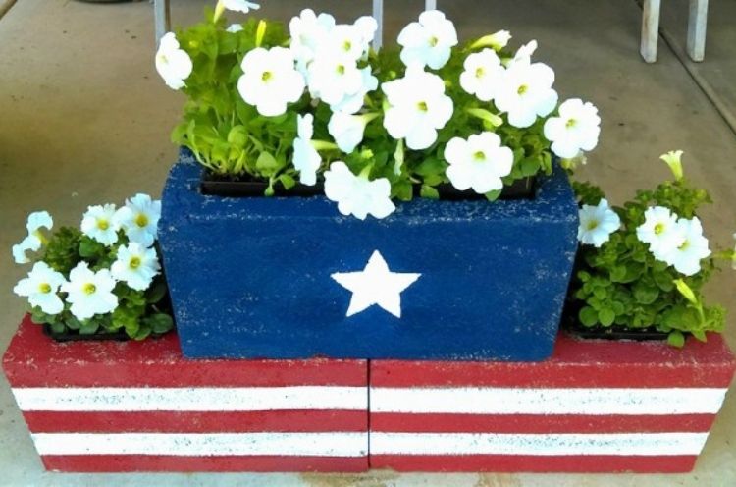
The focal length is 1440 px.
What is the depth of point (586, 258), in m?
1.518
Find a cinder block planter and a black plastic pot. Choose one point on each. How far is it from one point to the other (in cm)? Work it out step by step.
Cinder block planter: at (310, 242), depth ≈ 139.5 cm
Black plastic pot: at (317, 189), depth ≈ 141.8 cm
Difference in the image plane ≈ 5.3 cm
Depth difference = 141.8 - 139.5 = 2.3 cm
Straight-line distance = √(difference in the image plane² + depth difference²) = √(5.3² + 2.3²) = 5.8 cm
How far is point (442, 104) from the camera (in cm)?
133.5
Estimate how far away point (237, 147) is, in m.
1.392
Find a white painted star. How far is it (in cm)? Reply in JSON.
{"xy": [375, 286], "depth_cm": 142.5}
